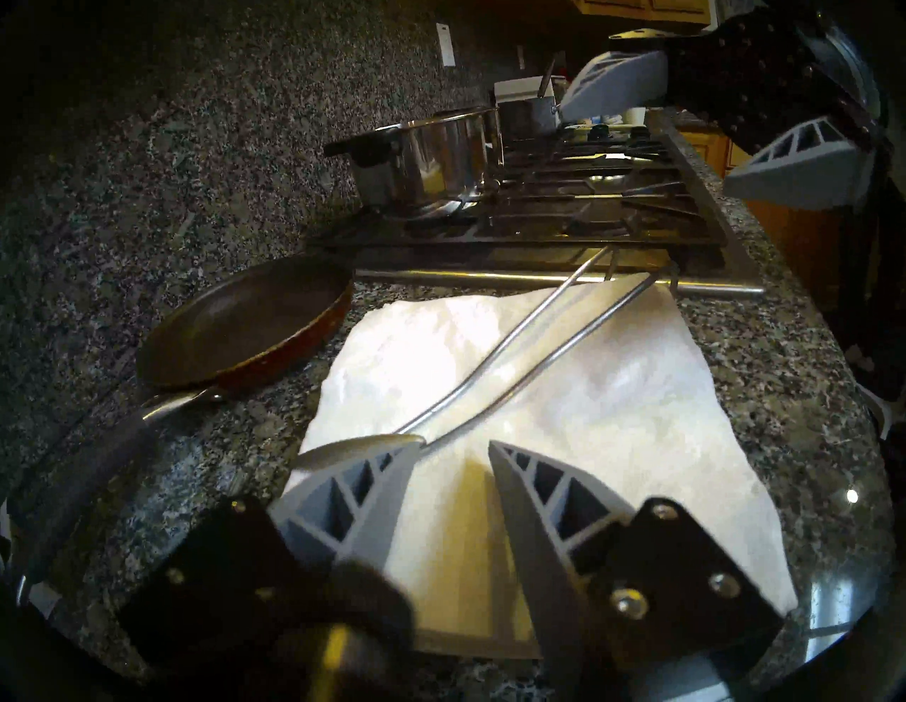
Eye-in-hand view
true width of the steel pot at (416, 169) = 10.1 cm
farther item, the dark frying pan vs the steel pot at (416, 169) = The steel pot
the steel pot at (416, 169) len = 16.6 cm
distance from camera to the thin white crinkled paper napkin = 12.5 cm
